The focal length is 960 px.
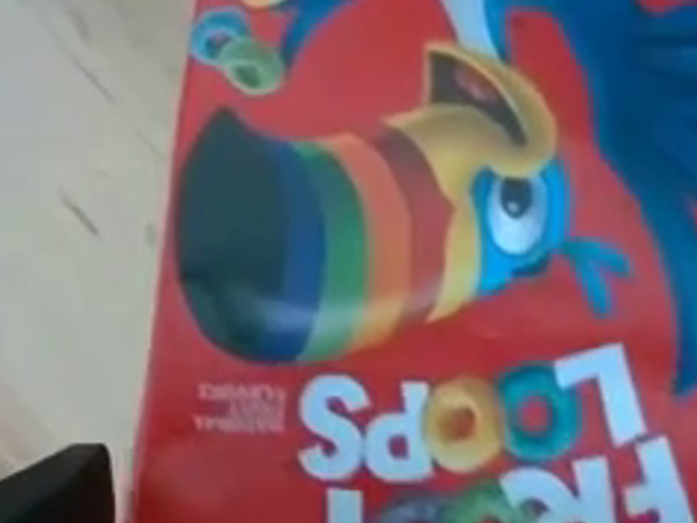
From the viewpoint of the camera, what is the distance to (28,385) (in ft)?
0.52

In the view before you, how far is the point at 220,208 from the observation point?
119mm

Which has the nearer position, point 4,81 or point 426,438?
point 426,438

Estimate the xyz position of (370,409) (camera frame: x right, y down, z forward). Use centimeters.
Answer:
(0.3, 1.7, 11.0)

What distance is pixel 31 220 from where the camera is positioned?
0.17m

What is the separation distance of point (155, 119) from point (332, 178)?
2.42 inches

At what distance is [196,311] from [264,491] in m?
0.02

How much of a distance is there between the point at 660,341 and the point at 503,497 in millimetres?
25

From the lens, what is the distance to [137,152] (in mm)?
167

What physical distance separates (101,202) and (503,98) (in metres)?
0.08

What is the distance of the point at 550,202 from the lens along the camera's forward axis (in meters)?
0.11

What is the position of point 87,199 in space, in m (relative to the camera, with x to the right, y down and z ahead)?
(-0.045, -0.010, 0.166)

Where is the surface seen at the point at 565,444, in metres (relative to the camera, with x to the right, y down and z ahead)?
(0.025, 0.021, 0.107)

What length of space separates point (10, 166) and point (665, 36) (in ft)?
0.36

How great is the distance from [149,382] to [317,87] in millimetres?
42

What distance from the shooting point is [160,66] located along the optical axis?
6.74 inches

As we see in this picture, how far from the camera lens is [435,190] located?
0.12 meters

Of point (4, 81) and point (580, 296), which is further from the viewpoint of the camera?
point (4, 81)

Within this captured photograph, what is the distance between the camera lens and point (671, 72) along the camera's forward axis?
11.6 centimetres

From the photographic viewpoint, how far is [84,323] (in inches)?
6.29
